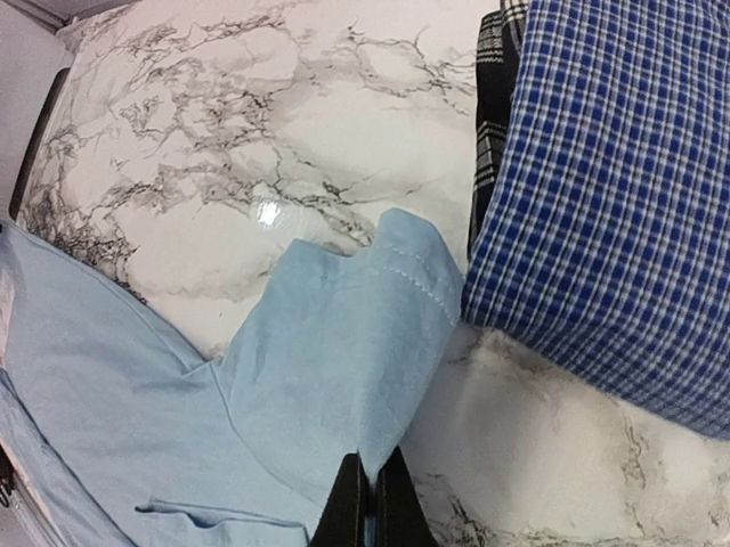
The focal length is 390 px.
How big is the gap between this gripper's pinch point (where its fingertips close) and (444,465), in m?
0.124

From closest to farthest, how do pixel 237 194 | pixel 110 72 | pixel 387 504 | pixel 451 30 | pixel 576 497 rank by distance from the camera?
1. pixel 387 504
2. pixel 576 497
3. pixel 451 30
4. pixel 237 194
5. pixel 110 72

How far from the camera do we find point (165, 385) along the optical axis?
25.7 cm

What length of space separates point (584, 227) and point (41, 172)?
22.97 inches

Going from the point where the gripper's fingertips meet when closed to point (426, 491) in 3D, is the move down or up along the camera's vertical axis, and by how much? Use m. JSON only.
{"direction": "down", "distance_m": 0.072}

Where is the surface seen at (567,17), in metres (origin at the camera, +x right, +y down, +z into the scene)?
(0.071, -0.085, 0.100)

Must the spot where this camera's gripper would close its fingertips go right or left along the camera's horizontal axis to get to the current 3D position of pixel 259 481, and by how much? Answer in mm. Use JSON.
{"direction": "left", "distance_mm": 63}

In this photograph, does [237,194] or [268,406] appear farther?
[237,194]

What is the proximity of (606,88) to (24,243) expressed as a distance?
55.2 cm

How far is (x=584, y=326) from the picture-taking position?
4.26 inches

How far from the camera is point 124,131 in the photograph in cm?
32.6

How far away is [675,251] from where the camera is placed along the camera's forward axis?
92 millimetres

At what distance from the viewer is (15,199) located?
0.429 m

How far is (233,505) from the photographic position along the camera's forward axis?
22.8cm

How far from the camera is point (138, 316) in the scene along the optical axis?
0.282 metres

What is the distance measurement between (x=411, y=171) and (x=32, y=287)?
16.87 inches

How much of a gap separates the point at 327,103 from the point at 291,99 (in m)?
0.030

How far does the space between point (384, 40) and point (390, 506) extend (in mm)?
261

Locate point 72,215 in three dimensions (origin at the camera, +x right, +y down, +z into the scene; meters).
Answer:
(-0.307, -0.060, 0.348)

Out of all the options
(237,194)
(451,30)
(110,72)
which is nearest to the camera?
(451,30)

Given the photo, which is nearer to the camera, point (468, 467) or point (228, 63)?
point (468, 467)

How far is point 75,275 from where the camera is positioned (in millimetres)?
317

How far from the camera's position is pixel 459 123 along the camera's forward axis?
210mm

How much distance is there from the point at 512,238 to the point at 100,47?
0.548 metres

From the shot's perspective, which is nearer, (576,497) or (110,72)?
(576,497)

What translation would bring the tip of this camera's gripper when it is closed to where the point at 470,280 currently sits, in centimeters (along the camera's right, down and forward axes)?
(3.7, -4.8, 3.5)

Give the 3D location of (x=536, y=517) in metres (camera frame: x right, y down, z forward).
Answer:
(0.099, 0.136, 0.171)
